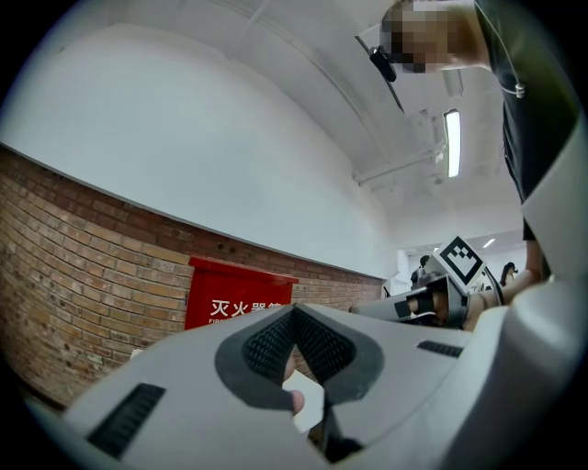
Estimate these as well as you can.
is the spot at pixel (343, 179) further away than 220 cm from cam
Nope.

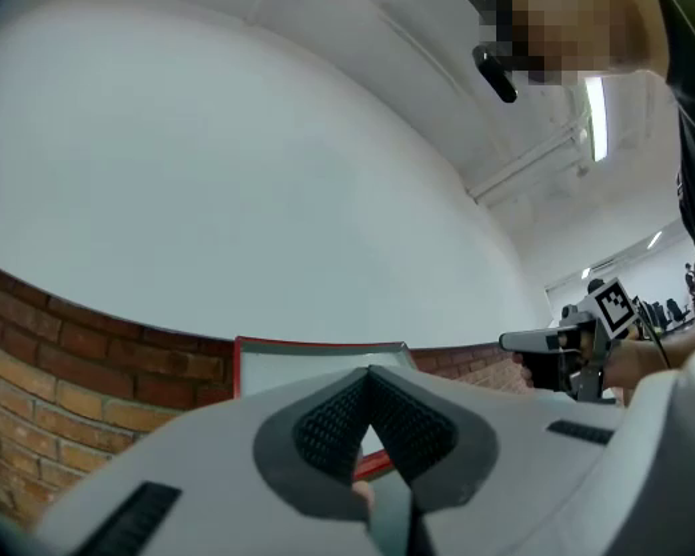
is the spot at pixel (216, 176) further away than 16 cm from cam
Yep.

